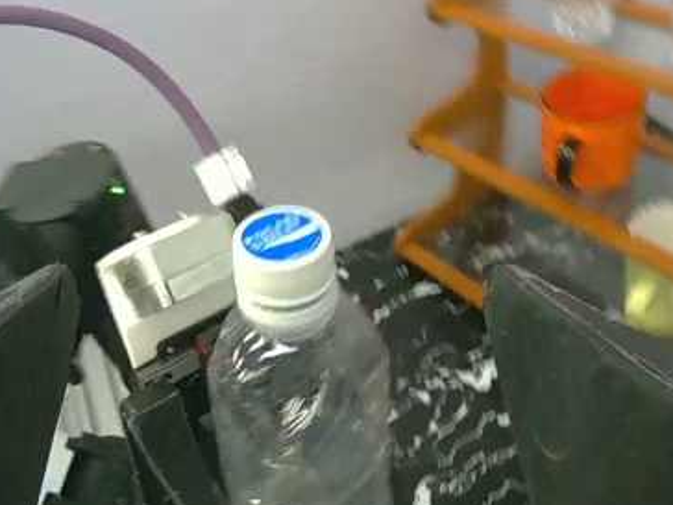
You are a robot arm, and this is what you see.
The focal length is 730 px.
<question>Which one's closer to my fingers, the bottle or the cap at column 285, row 263? Use a full sentence.</question>
<answer>Weighing the bottle against the cap at column 285, row 263, the one closer to the hand is the cap.</answer>
